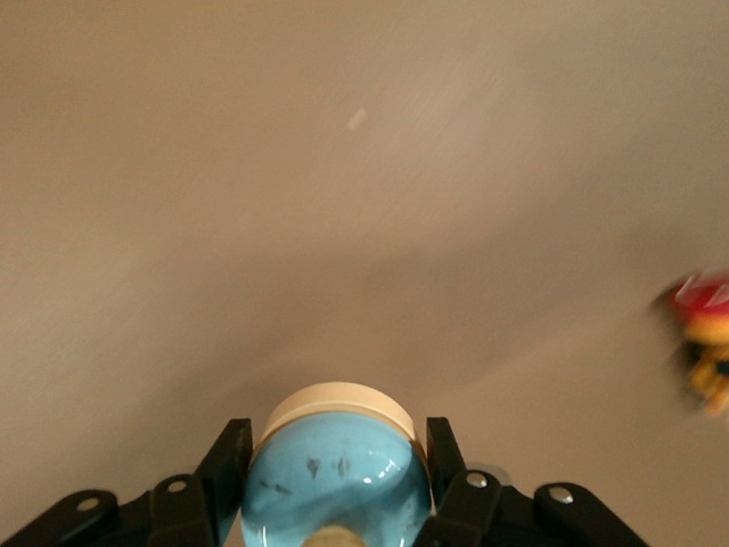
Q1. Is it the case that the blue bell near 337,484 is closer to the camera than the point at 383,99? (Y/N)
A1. Y

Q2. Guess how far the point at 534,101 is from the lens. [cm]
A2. 23.8 centimetres

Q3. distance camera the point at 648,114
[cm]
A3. 24.3 centimetres

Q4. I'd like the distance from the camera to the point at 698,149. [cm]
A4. 24.8 centimetres

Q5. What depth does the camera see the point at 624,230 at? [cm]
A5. 25.2 centimetres

